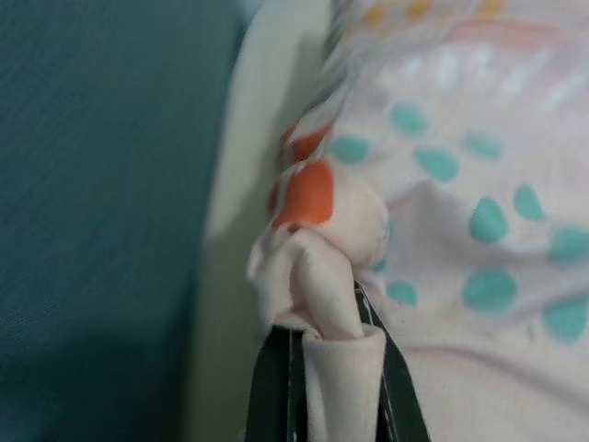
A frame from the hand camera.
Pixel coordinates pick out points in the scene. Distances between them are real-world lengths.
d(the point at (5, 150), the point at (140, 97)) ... 7 cm
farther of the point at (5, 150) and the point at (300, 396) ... the point at (5, 150)
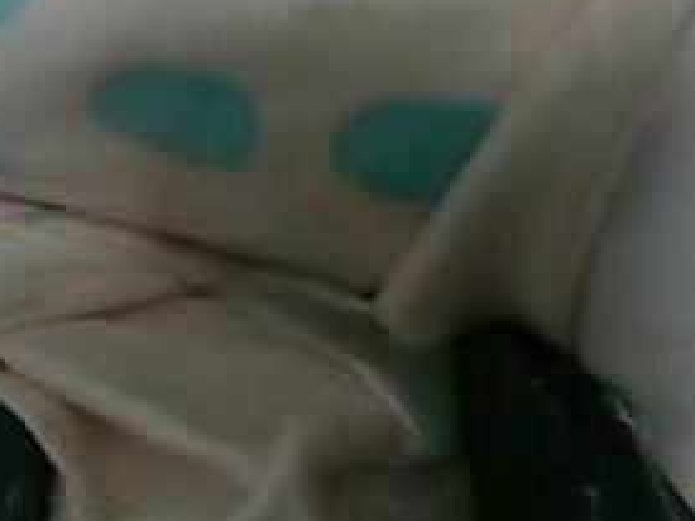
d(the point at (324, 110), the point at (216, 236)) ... 2 cm
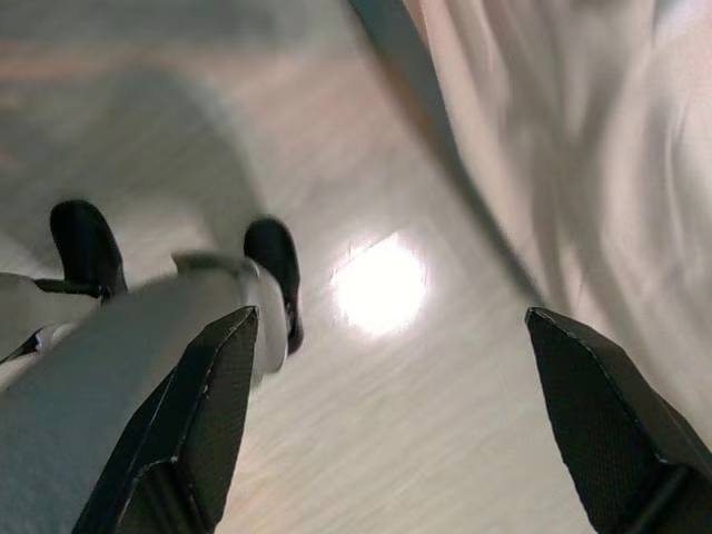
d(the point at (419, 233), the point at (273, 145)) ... 23 cm
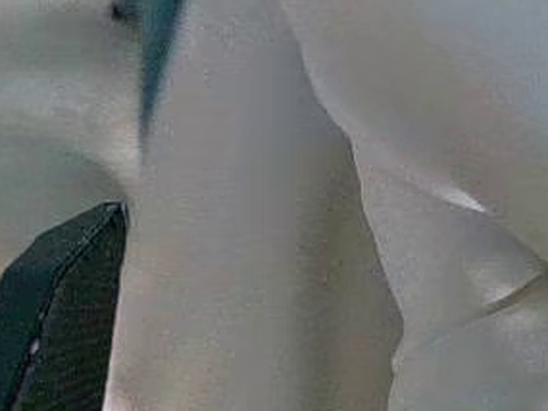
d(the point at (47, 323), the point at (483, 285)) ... 5 cm
